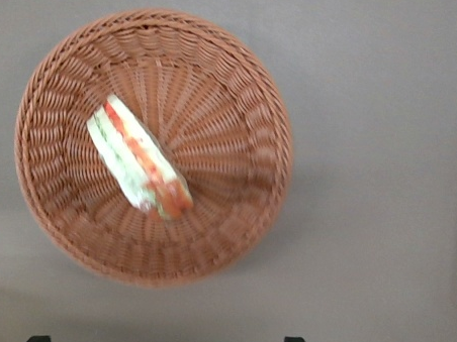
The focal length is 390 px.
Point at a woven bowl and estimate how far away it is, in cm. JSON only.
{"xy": [191, 81], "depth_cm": 43.3}
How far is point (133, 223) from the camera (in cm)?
47.8
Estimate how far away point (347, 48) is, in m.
0.431
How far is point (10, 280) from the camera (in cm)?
52.0
